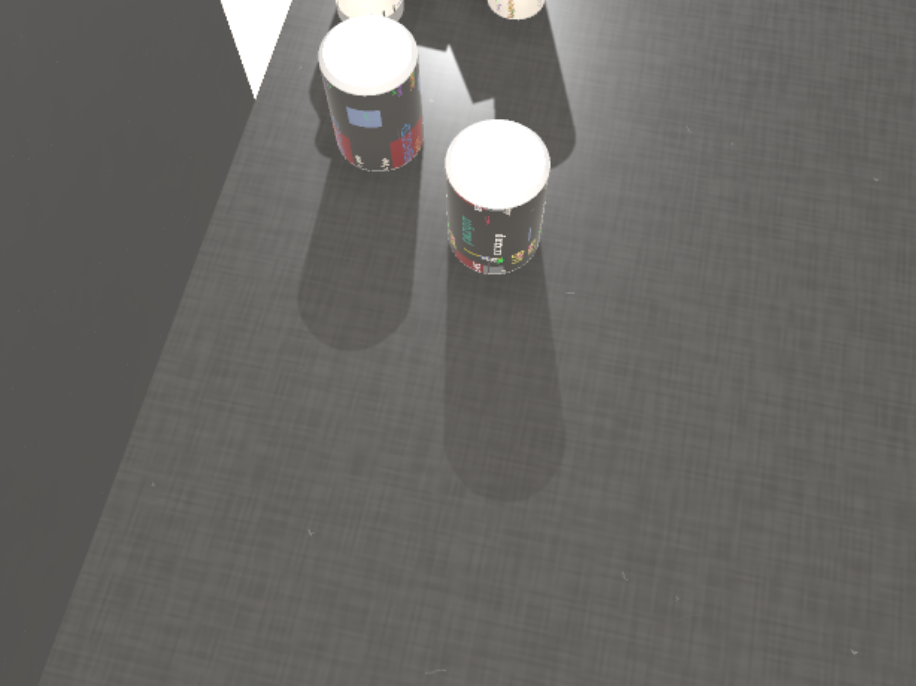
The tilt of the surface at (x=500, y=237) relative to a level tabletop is 90 deg.
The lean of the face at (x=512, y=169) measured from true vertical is 90 deg.
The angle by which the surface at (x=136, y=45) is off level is 90 deg.
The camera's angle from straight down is 22 deg.
